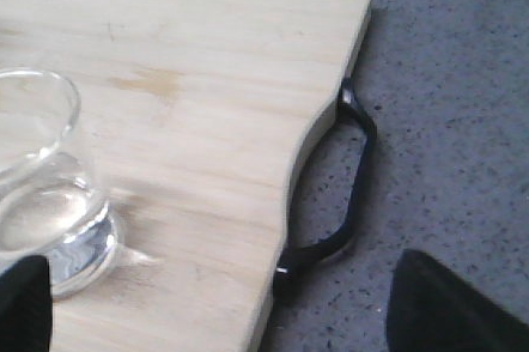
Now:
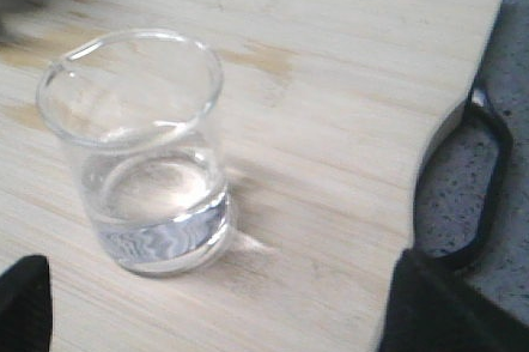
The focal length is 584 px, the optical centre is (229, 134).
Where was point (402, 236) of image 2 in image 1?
[277, 231]
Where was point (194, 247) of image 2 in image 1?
[81, 267]
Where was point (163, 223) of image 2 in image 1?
[49, 248]
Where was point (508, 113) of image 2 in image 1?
[378, 107]
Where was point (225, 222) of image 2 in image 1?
[113, 240]
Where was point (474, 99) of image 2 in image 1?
[344, 99]
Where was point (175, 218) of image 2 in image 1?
[60, 242]
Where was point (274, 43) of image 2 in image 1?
[162, 67]
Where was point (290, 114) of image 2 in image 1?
[176, 131]
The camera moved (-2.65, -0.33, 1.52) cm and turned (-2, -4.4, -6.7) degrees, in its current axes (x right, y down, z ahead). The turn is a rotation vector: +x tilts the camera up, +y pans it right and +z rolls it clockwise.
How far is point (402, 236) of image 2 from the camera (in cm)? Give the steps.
Match in image 1: (277, 231)
Lens distortion: small
With the camera's turn undone = (277, 231) rotated by (2, 4.4, 6.7) degrees = (311, 219)
Shift in x = 311 − 402 = -91 px
Pixels from centre = 311 − 229 = 82 px
Depth = (focal length × move right − pixels from centre × move ahead) / shift = (584 × (-2.65) − 82 × 1.52) / (-91) = (-1547.6 − 124.64) / (-91) = -1672.24 / (-91) = 18.4 cm
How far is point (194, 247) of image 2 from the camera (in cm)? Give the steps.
Match in image 1: (81, 267)
Lens distortion: small
With the camera's turn undone = (81, 267) rotated by (2, 4.4, 6.7) degrees = (116, 229)
Shift in x = 116 − 194 = -78 px
Pixels from centre = 116 − 229 = -113 px
Depth = (focal length × move right − pixels from centre × move ahead) / shift = (584 × (-2.65) − (-113) × 1.52) / (-78) = (-1547.6 − (-171.76)) / (-78) = -1375.84 / (-78) = 17.6 cm
